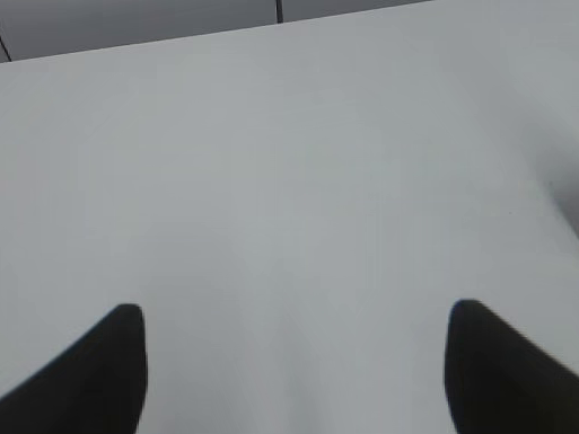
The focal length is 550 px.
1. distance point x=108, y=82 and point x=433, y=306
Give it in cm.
Approximately 43.6 cm.
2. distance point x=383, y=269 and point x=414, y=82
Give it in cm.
Approximately 24.5 cm.
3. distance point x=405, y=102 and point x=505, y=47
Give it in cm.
Approximately 14.8 cm.
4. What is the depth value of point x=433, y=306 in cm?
Approximately 39.9 cm.
